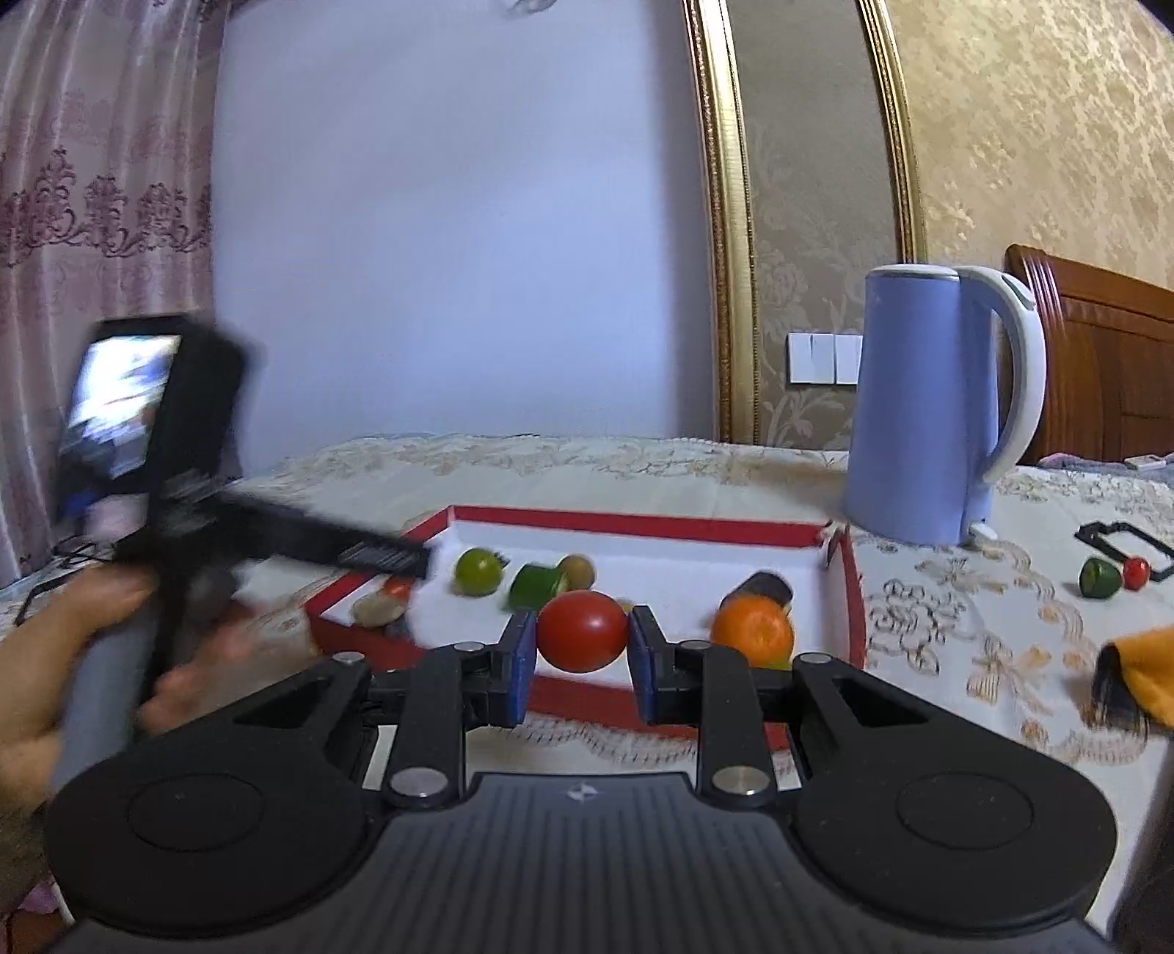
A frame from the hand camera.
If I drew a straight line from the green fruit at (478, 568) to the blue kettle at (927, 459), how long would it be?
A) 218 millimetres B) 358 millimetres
B) 358 millimetres
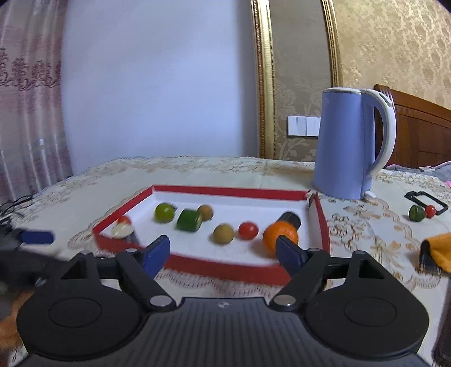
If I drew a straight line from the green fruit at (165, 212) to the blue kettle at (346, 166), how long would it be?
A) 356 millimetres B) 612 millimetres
A) 356 millimetres
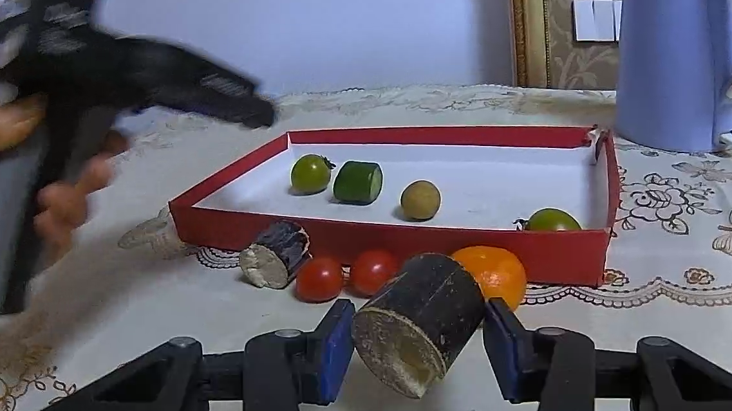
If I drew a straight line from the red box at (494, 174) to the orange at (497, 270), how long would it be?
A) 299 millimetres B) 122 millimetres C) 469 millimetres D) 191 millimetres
D) 191 millimetres
